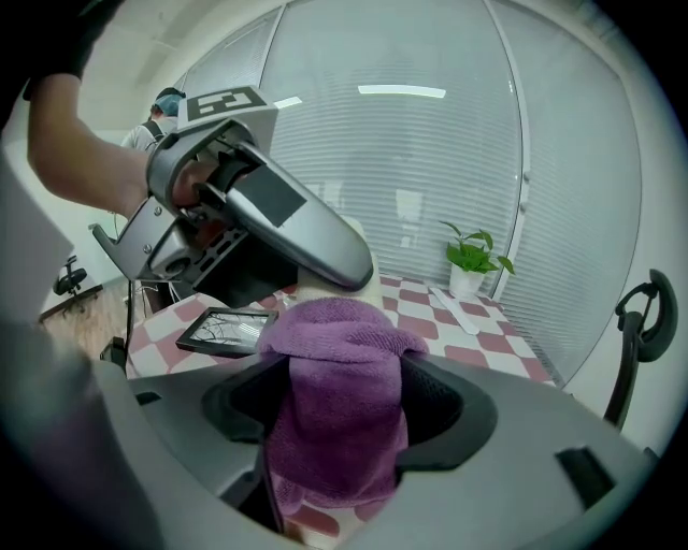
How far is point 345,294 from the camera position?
0.276 feet

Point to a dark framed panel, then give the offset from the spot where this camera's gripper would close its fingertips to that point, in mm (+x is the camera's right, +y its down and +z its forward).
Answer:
(227, 329), offset (-191, 45, 132)

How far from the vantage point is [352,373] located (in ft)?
0.205

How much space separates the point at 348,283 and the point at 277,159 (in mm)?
762

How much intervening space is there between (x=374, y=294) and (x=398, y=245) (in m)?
0.522

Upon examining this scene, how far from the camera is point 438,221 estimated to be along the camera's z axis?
49.4 centimetres

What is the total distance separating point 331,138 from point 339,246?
65.2cm

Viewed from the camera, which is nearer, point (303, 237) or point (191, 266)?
point (303, 237)

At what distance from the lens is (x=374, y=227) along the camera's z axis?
0.570 meters

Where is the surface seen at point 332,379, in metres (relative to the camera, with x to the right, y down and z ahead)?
(-0.004, 0.046, 0.062)

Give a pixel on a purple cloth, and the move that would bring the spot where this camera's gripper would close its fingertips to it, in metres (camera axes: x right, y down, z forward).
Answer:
(339, 377), offset (0.006, -0.008, -0.044)

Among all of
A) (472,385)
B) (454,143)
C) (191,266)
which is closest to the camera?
(472,385)

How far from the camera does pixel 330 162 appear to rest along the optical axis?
53.7cm

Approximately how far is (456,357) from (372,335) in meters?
0.267

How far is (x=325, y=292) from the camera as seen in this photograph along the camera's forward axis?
8.6 cm

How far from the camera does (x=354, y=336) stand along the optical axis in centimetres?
6.5

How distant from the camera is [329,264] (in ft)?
0.232

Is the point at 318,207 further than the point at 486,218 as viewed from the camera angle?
No

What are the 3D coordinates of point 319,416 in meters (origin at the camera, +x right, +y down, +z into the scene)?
(-0.010, 0.068, 0.061)
